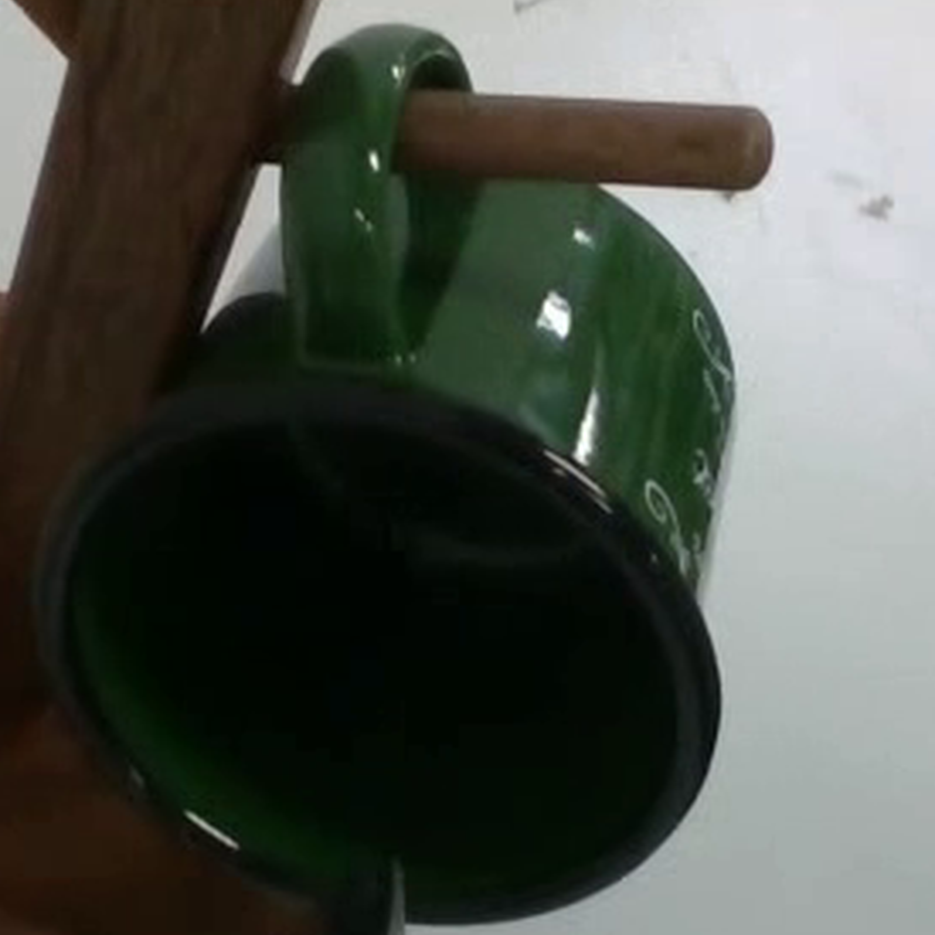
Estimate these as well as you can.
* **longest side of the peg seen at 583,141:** 4.5 cm
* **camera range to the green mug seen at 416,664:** 34.1 cm
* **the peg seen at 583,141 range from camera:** 24.9 cm
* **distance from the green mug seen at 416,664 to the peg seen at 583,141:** 11.5 cm
